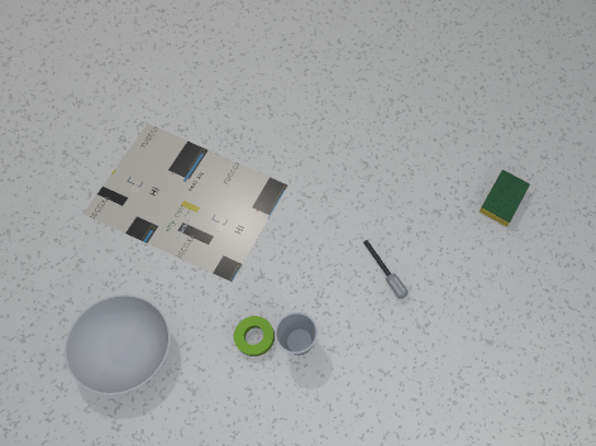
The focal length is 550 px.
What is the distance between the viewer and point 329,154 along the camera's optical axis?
107.9 cm

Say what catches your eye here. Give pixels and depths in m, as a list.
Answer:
- screwdriver (390, 278): 0.951 m

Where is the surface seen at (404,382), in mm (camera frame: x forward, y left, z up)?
(899, -180, -267)

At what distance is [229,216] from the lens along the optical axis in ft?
3.419

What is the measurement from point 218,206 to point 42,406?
16.75 inches

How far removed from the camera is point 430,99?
1113 millimetres

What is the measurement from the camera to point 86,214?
3.491 ft

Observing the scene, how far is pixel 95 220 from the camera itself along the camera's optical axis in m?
1.058

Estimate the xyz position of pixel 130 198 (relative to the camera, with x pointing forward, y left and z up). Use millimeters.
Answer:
(1070, 292, 42)

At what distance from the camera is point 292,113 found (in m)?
1.120

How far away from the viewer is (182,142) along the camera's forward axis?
43.70 inches

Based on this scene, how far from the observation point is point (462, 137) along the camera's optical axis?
1.074m
